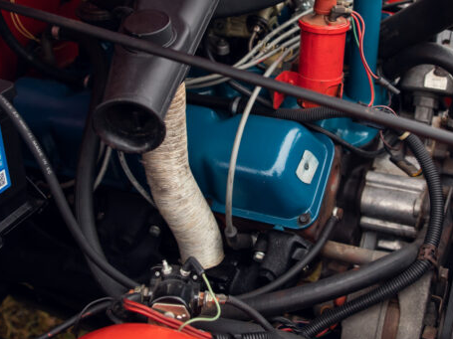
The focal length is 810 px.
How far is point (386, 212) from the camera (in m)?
1.137
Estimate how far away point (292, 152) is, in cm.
109.0
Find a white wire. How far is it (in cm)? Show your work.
Pixel: (235, 147)
Endpoints: (225, 233), (281, 54)
Apparent size = sqrt((281 - 225)^2 + (233 - 54)^2) = 188 px
Actual size: about 24.5 cm
Distance = focal length * actual size / apparent size = 810 * 24.5 / 188 = 105.6 cm
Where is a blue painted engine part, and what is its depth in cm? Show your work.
Pixel: (211, 133)
Endpoints: (17, 106), (325, 184)
Apparent size = sqrt((325 - 17)^2 + (184 - 106)^2) = 318 px
Actual size: about 43.9 cm
Distance = focal length * actual size / apparent size = 810 * 43.9 / 318 = 111.8 cm
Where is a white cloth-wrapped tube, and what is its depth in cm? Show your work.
Pixel: (182, 191)
Endpoints: (178, 87), (204, 266)
Apparent size = sqrt((204 - 178)^2 + (266 - 87)^2) = 181 px
Actual size: about 23.2 cm
Distance = focal length * actual size / apparent size = 810 * 23.2 / 181 = 103.8 cm
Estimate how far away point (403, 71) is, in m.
1.239
